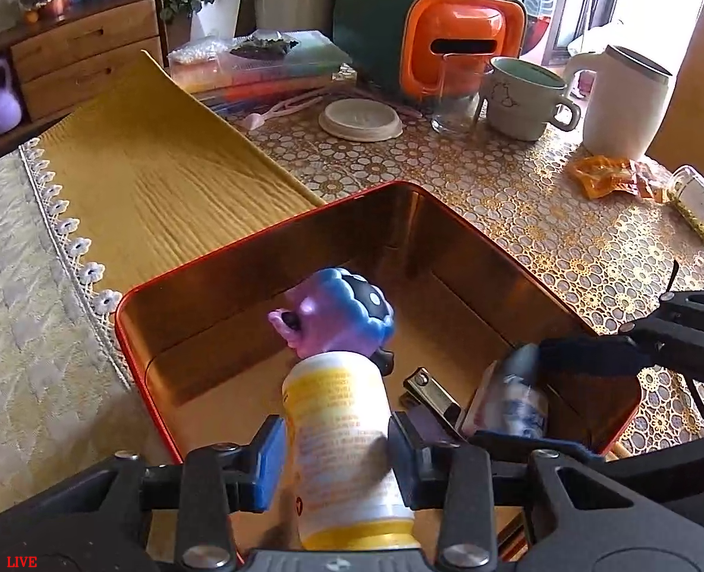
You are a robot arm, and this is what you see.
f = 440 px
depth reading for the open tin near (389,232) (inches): 10.9
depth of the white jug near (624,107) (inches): 15.2
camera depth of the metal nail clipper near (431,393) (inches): 8.4
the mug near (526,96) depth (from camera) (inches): 15.9
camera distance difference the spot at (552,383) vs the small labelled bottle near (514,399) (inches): 1.6
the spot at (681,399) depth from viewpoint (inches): 9.5
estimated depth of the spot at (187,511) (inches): 2.6
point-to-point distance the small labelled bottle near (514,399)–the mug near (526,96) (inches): 13.6
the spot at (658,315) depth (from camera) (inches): 6.5
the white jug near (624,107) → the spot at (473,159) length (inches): 7.6
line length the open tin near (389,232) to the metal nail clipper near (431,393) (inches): 4.3
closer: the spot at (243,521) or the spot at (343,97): spot at (243,521)
